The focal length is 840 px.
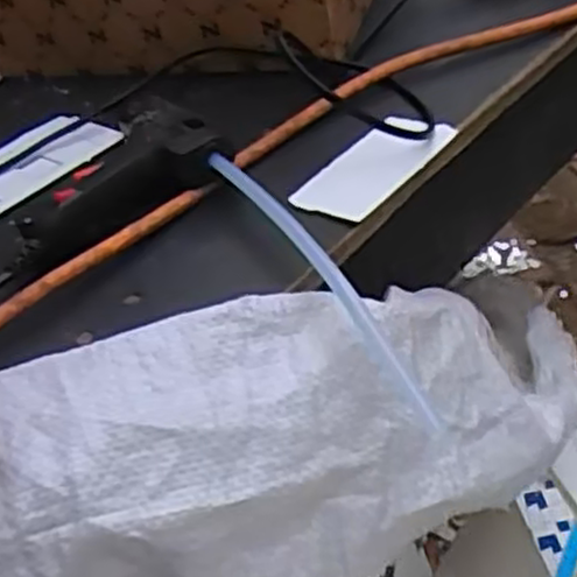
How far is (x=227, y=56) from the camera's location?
0.496m

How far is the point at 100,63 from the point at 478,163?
0.832ft

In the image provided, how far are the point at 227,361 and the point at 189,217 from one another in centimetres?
9.3

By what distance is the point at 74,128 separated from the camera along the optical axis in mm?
474

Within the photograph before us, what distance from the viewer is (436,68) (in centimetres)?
47.1

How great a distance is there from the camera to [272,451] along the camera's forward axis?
31.9 cm

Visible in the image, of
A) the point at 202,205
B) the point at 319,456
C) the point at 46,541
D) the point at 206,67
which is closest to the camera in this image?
the point at 46,541

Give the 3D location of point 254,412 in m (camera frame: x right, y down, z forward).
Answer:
(-0.013, 0.045, 0.321)

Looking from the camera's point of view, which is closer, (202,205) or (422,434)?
(422,434)

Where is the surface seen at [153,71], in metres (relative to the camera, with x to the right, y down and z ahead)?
(-0.085, -0.136, 0.512)

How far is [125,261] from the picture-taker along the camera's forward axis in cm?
37.8

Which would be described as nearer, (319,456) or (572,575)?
(319,456)

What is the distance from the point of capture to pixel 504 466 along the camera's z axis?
14.63 inches

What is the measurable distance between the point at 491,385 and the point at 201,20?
26.4 cm

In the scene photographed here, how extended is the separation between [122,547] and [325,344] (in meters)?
0.105

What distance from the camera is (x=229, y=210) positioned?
0.402 metres

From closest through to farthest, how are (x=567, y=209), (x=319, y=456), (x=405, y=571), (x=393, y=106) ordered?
(x=319, y=456) → (x=393, y=106) → (x=405, y=571) → (x=567, y=209)

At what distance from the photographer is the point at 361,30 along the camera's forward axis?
52.2 cm

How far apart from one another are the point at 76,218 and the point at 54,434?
0.371 ft

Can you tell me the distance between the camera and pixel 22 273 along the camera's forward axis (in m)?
0.367

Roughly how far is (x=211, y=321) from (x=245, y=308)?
15mm

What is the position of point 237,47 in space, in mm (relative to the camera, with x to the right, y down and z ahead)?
(-31, -145, 491)

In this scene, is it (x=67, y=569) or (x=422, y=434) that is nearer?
(x=67, y=569)
